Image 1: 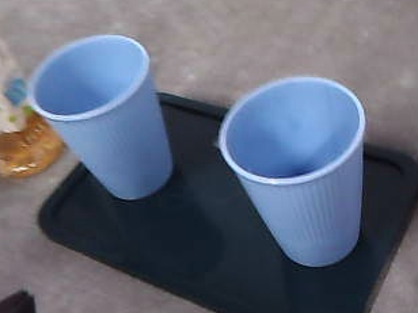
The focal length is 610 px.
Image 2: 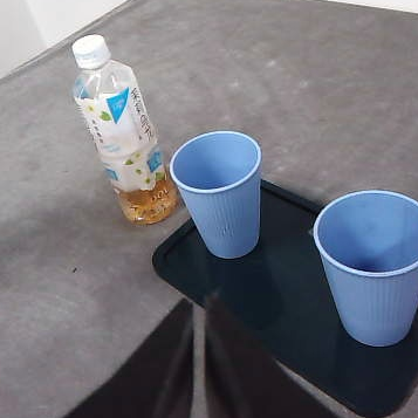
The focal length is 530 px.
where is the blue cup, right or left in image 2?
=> right
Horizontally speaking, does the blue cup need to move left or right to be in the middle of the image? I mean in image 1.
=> right
